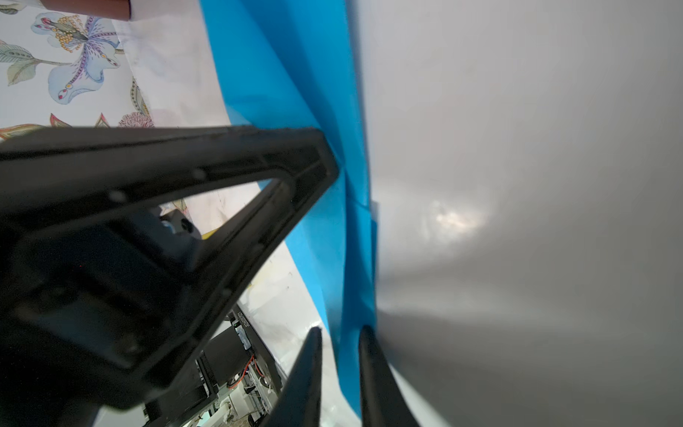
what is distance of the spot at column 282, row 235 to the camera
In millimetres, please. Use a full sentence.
The spot at column 282, row 235 appears at a camera distance of 73 mm.
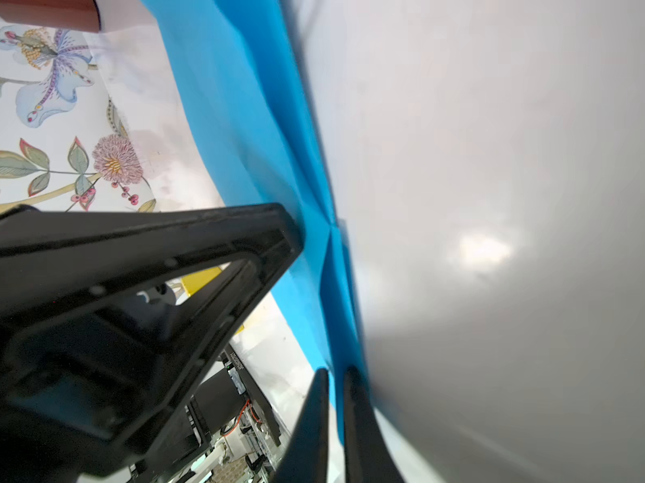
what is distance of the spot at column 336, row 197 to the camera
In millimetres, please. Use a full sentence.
The spot at column 336, row 197 appears at a camera distance of 65 mm.
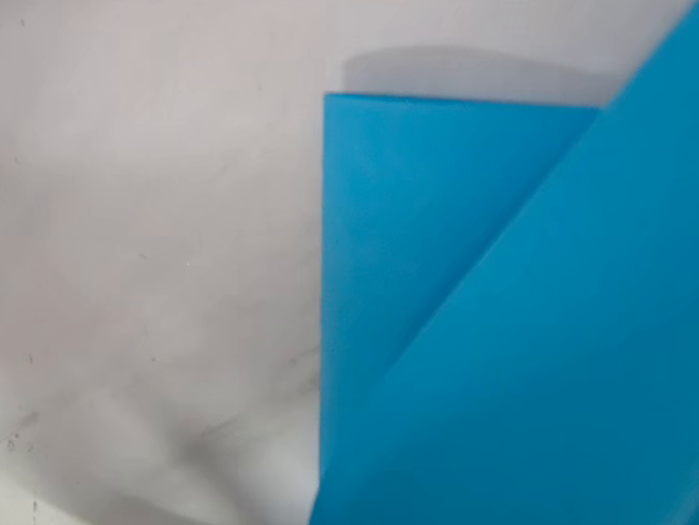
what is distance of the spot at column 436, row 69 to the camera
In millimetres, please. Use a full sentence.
The spot at column 436, row 69 appears at a camera distance of 81 mm.
